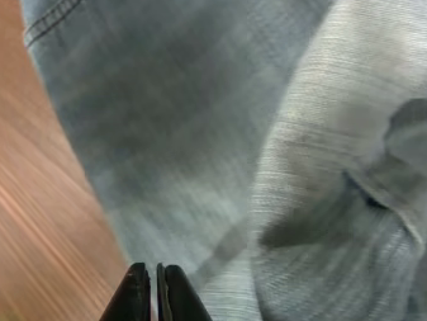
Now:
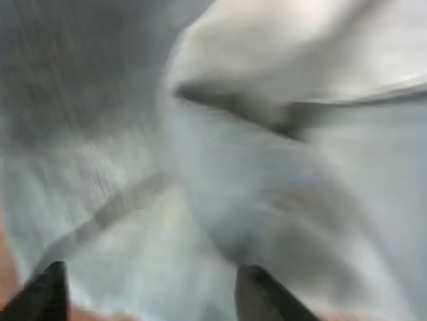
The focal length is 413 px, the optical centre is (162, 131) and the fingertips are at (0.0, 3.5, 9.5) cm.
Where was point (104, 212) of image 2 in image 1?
[222, 245]
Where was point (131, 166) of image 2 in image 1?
[237, 195]
